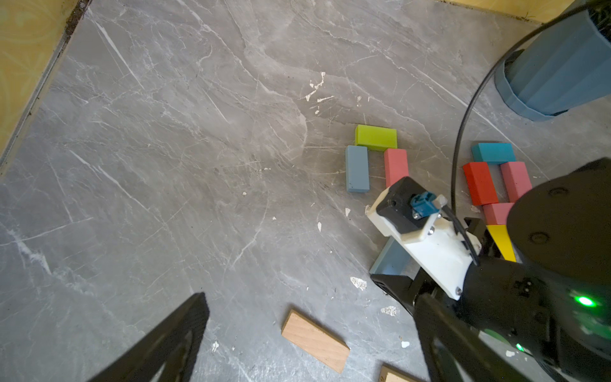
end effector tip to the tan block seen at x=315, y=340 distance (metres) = 0.18
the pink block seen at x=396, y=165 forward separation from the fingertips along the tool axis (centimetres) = 22
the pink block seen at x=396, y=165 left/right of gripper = right
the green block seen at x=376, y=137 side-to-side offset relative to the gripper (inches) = right 4
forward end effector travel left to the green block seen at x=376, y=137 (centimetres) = 25
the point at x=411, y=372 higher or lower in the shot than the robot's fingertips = lower
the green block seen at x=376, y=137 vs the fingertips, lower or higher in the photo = higher
